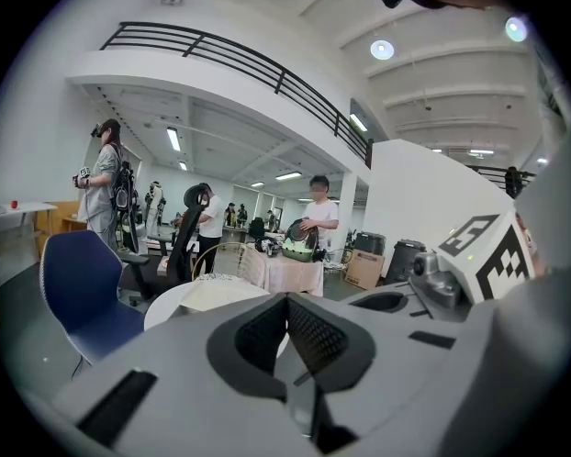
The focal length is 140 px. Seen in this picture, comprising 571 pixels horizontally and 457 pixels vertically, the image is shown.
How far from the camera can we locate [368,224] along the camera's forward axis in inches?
130.52

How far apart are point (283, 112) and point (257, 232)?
4.398 meters

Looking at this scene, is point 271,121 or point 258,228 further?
point 258,228

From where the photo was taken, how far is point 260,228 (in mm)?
5534

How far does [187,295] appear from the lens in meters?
0.360

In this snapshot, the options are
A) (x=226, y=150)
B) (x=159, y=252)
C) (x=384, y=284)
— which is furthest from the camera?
(x=226, y=150)

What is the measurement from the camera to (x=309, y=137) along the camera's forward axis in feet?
6.598

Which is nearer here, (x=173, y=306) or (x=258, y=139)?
(x=173, y=306)

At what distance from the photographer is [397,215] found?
9.347 ft

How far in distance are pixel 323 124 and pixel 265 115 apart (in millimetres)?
1465

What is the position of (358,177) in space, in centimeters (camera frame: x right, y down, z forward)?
(179.0, -125.0, 305.0)

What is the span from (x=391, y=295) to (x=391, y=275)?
2.963m

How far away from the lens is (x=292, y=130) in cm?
182.1

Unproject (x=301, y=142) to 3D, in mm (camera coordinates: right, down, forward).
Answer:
(269, -1451, 2104)

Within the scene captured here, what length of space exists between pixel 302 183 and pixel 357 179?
2.285 m

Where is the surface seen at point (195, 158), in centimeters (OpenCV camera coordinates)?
(-313.9, -242.7, 400.2)

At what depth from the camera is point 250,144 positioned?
116.19 inches

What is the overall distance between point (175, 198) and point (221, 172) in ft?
6.854

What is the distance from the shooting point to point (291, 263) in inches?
46.03

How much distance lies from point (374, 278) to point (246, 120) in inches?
146.84

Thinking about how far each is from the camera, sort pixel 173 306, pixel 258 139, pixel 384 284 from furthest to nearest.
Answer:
pixel 258 139
pixel 384 284
pixel 173 306

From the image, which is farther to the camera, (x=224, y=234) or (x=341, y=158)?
(x=224, y=234)

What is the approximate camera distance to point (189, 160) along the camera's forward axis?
13.146 feet
